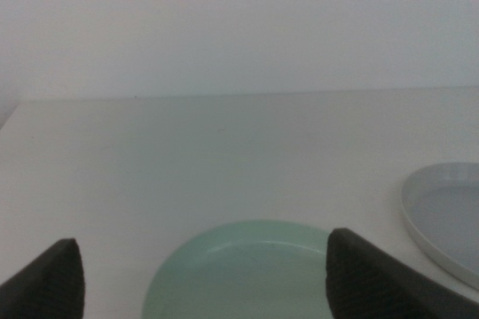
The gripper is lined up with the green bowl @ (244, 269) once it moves 3.5 centimeters right and 11.9 centimeters down.
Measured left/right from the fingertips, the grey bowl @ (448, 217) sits 22.6 centimeters right.
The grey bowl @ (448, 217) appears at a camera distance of 36.5 centimeters.
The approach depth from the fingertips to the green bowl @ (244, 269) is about 16.1 centimeters.
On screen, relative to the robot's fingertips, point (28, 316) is lower.
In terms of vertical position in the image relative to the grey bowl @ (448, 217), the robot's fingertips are further down.
